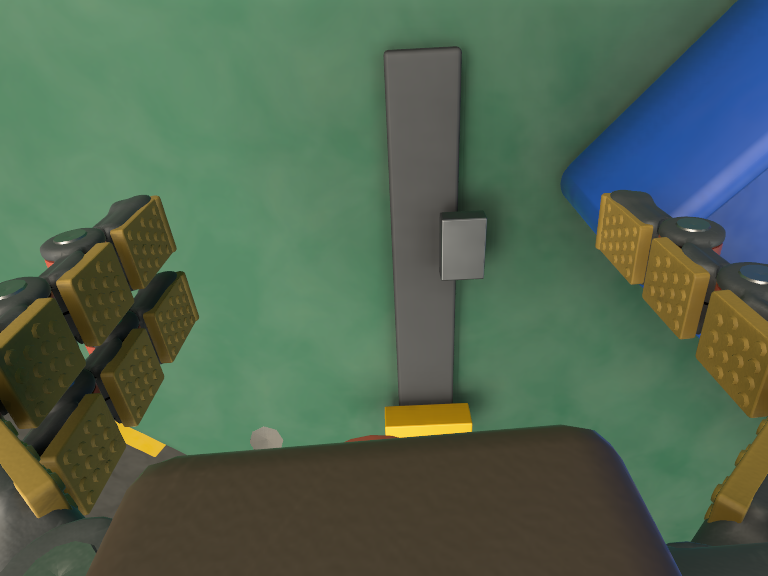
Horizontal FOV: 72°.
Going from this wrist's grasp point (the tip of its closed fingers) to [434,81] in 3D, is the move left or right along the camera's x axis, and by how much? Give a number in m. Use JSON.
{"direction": "right", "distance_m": 0.021}

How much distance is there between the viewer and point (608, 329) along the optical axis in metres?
0.32

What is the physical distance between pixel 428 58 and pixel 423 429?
20.3cm

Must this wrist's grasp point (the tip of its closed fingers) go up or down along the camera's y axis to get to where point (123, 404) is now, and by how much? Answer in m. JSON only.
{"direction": "down", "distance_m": 0.045}

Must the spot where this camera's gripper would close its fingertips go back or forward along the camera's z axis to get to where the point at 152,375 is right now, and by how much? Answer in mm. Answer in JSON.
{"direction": "back", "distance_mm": 22}

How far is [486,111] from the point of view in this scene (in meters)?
0.25

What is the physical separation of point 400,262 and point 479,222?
4.9 cm

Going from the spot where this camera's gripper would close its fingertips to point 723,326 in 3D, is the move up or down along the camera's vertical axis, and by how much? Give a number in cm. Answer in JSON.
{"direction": "down", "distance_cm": 2.3}

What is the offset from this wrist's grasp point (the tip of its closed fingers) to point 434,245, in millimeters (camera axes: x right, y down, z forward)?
(25, -7, 107)

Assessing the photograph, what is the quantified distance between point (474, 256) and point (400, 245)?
1.54 inches

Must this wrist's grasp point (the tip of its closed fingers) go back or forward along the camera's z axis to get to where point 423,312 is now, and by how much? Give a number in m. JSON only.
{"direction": "forward", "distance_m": 0.129}

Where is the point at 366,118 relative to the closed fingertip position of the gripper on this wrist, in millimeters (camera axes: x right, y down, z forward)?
(-9, -64, 81)

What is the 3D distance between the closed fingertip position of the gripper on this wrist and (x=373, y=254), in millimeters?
118

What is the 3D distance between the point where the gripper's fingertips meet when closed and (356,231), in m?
0.11

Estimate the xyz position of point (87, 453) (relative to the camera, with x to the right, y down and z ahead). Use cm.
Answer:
(-6.5, 3.6, 11.5)

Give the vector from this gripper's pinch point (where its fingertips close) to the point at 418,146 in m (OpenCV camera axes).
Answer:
(0.015, -0.051, 0.080)

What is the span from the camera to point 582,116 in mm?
250

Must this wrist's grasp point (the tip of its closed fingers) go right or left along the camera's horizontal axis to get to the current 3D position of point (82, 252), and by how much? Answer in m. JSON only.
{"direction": "left", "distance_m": 0.074}

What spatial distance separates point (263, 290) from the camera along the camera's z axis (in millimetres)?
297

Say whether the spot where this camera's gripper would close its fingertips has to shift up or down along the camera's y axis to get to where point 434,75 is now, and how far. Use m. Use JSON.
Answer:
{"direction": "up", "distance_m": 0.078}
